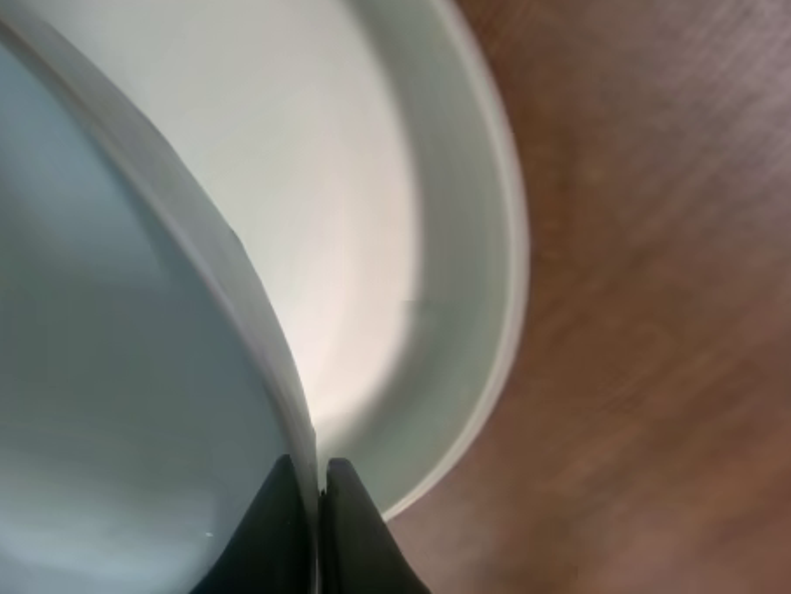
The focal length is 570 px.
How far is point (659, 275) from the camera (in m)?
0.131
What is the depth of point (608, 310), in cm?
13.7
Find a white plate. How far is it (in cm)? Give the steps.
Pixel: (301, 70)
Edge pixels: (228, 218), (476, 53)
Apparent size = √((476 − 228)² + (218 − 53)²) = 298 px
Physical size ≈ 6.8 cm
Distance from the camera = focal length × physical size ÷ apparent size = 570 × 6.8 ÷ 298 = 13.0 cm
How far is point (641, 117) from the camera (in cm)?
11.5
